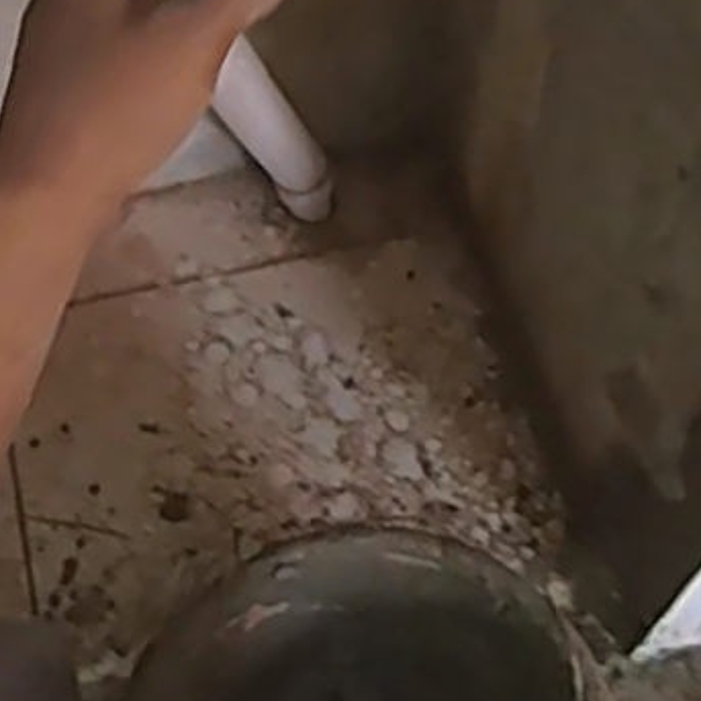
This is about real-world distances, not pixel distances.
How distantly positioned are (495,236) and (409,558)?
1.315 ft

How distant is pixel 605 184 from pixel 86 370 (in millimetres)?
434

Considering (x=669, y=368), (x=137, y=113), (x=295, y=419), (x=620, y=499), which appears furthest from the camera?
(x=295, y=419)

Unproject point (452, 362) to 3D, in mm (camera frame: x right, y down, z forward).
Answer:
(82, 11, 1026)

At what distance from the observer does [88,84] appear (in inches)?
14.70

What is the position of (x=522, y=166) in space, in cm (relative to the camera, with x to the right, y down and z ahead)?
(12.9, -14.0, 97.0)

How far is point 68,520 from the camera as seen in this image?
93.3 cm

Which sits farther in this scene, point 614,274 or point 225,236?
point 225,236

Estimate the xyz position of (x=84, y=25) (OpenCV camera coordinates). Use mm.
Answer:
(-82, -100, 377)

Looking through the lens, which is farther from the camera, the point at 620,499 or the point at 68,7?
the point at 620,499

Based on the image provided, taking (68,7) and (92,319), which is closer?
(68,7)

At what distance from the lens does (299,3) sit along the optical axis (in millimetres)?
1006

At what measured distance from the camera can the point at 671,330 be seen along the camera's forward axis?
0.78m

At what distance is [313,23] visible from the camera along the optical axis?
3.345 feet

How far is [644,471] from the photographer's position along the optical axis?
0.85 metres

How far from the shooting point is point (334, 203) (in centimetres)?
110.5

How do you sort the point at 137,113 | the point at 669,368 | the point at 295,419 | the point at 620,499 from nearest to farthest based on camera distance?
the point at 137,113, the point at 669,368, the point at 620,499, the point at 295,419

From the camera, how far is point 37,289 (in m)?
0.36

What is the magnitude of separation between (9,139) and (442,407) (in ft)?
2.18

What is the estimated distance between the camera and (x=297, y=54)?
103.1cm

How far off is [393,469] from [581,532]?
0.490 ft

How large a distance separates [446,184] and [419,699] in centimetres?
45.7

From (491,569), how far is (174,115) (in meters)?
0.41
